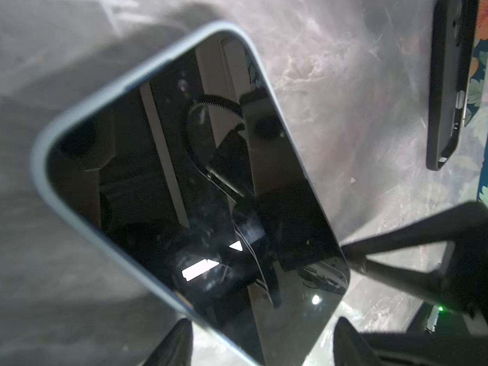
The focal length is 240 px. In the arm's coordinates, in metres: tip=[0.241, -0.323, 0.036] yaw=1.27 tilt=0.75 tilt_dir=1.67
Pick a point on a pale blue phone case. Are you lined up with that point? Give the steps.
Pale blue phone case: at (44, 154)
Spot straight below the gripper: (240, 313)
Gap right in the picture: about -0.055 m
Gap up in the picture: about 0.066 m
Picture right, in the arm's axes = (cos(yaw), sin(yaw)) = (cos(1.27), sin(1.27)) = (0.296, 0.955)
Picture up, in the arm's axes = (-sin(yaw), cos(yaw)) = (-0.955, 0.296)
Move = gap right * picture right + gap up * picture up = -0.055 * (0.296, 0.955) + 0.066 * (-0.955, 0.296) = (-0.079, -0.033) m
Target = tip + move = (0.241, -0.323) + (-0.079, -0.033) = (0.162, -0.356) m
Distance to move = sqrt((-0.079)^2 + (-0.033)^2) = 0.086 m
Lined up (within 0.02 m)? 0.086 >= 0.02, so no
